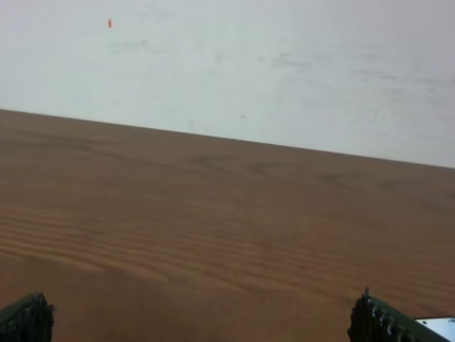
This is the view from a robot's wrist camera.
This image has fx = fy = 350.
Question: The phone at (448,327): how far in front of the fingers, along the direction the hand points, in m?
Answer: 0.143 m.

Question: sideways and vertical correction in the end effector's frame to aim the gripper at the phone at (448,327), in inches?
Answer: 8.4 in right and 6.5 in down.

